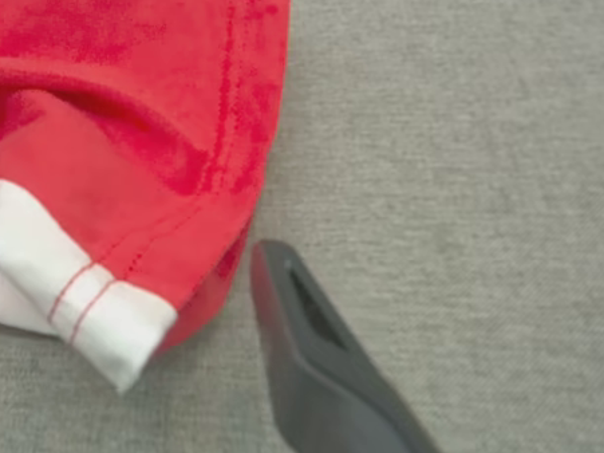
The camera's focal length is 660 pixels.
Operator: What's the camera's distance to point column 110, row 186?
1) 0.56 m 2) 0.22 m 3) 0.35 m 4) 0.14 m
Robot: 4
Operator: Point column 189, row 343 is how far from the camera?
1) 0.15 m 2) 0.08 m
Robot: 1
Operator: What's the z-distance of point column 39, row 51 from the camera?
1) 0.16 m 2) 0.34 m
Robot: 1
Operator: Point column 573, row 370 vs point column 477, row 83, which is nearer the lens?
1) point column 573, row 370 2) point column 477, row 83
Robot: 1
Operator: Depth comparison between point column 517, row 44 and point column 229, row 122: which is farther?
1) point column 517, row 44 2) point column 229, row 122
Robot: 1
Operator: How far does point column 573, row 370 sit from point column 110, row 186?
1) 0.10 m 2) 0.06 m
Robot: 1
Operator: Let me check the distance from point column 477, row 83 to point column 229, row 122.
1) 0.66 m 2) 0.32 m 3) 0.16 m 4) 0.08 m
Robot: 4
